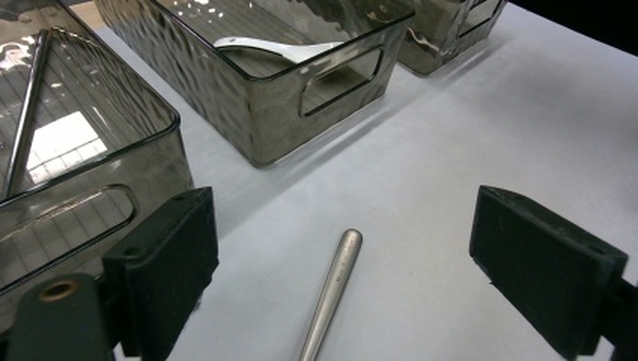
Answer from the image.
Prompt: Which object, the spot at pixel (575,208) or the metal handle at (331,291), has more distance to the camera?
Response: spot at pixel (575,208)

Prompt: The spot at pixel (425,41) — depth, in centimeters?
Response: 30

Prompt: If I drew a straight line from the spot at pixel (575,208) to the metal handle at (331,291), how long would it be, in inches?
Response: 8

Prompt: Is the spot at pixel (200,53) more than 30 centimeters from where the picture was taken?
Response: no

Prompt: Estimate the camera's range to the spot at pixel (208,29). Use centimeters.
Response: 33

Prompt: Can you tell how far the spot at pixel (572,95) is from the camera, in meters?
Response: 0.34

